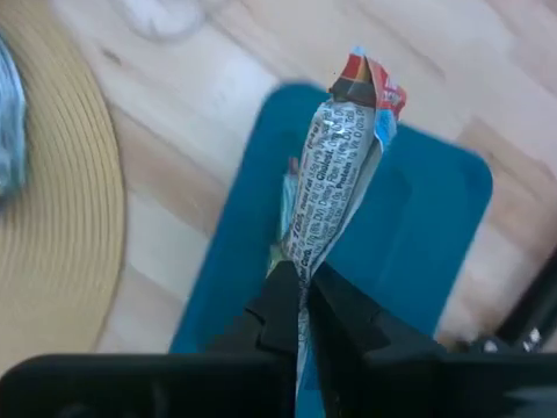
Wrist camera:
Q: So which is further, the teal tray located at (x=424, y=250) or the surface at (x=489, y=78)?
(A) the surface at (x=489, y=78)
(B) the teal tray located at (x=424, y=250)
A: (A) the surface at (x=489, y=78)
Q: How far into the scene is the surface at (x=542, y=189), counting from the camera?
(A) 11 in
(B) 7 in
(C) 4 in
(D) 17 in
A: (A) 11 in
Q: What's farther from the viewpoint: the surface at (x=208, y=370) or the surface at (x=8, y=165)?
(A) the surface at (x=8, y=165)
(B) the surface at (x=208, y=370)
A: (A) the surface at (x=8, y=165)
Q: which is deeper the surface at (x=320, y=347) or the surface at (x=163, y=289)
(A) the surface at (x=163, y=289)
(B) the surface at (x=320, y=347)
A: (A) the surface at (x=163, y=289)
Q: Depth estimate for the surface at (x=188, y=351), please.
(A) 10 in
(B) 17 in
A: (A) 10 in
